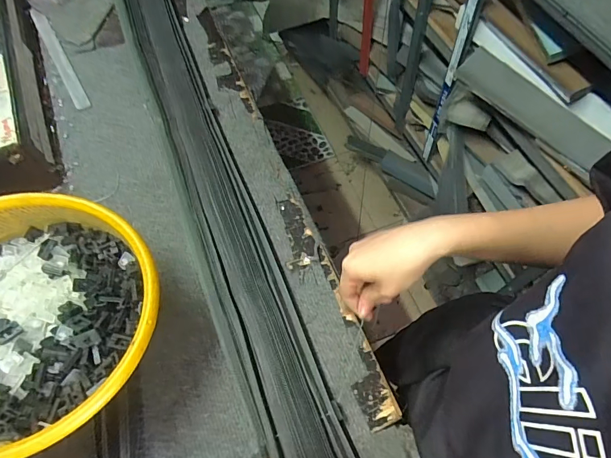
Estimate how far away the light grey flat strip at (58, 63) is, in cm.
64.3
